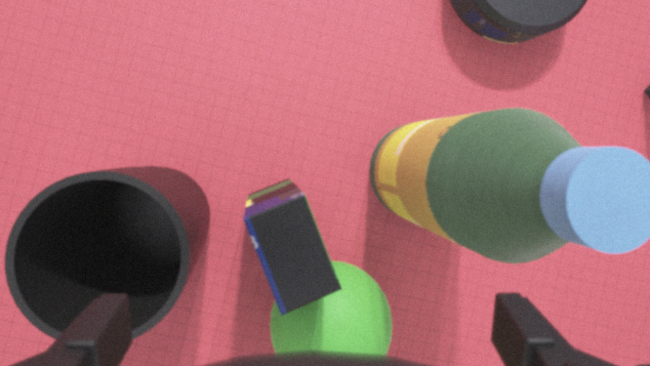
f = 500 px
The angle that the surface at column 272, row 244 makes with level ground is 0 degrees.
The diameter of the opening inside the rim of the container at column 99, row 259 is 59 mm.
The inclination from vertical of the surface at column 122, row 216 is 90 degrees.
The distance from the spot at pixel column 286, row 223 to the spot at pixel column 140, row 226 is 129 mm.
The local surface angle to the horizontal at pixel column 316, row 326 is 25 degrees.
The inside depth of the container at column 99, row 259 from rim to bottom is 105 mm.
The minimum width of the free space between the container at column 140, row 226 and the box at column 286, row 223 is 21 mm.
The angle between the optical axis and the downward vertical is 9 degrees.
